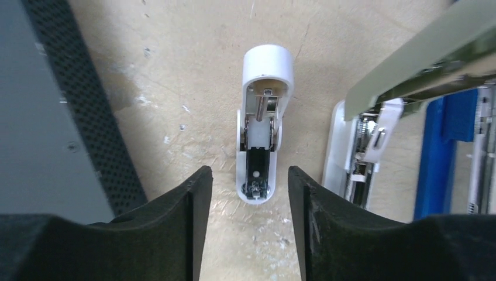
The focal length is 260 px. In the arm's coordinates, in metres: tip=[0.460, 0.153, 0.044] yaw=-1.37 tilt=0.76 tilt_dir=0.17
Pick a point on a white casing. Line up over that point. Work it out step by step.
White casing: at (267, 64)
Where the gripper would land: (249, 165)
Error right in the image ≈ 0.008 m
Error up in the image ≈ 0.054 m
Image right, in the arm's axes = (cos(yaw), sin(yaw)) = (cos(-1.37), sin(-1.37)) = (0.199, -0.980)
Image up, in the arm's axes = (-sin(yaw), cos(yaw)) = (0.980, 0.199)
Move = error right × image right + error up × image up = 0.008 × (0.199, -0.980) + 0.054 × (0.980, 0.199) = (0.055, 0.003) m
New position = tip + move = (0.460, 0.153) + (0.055, 0.003) = (0.515, 0.156) m
Length of the move = √(0.055² + 0.003²) = 0.055 m
Lined up already (within 0.02 m)? 0.055 ≥ 0.02, so no
